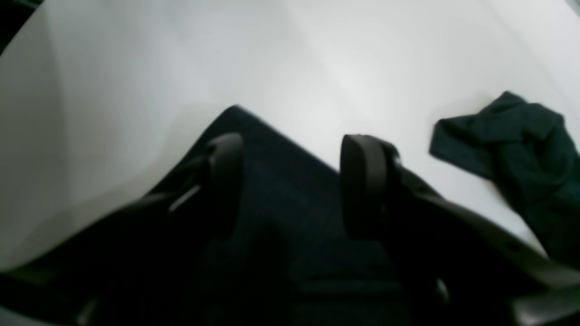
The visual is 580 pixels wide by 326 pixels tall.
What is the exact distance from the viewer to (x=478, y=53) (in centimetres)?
26.3

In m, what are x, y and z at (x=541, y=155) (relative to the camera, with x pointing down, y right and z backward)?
(-0.006, 0.235, -0.222)

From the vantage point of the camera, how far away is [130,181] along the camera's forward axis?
0.17m

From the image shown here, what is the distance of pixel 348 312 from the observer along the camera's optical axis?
6.55 inches

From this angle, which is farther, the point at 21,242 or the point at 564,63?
the point at 564,63

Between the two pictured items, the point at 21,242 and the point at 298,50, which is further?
the point at 298,50

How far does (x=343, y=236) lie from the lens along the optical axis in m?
0.18

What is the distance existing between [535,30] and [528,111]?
0.521ft

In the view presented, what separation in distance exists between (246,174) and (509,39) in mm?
341

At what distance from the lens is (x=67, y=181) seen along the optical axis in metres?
0.16

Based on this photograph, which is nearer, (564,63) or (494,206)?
(494,206)

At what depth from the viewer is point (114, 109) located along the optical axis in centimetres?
18.1

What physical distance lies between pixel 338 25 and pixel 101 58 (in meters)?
0.20

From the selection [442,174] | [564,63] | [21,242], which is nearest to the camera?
[21,242]

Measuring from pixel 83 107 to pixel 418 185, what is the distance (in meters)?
0.22

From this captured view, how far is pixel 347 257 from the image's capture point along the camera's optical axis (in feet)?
0.58

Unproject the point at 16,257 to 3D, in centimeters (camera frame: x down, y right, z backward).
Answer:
(5.7, -16.5, -14.7)

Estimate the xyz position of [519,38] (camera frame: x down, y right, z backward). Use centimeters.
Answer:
(-14.8, 27.4, -28.4)

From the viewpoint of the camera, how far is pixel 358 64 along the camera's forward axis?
231mm

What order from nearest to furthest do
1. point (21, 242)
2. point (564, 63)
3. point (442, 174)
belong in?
point (21, 242) < point (442, 174) < point (564, 63)

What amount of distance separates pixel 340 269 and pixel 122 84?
211 millimetres

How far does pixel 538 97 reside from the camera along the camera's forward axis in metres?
0.26
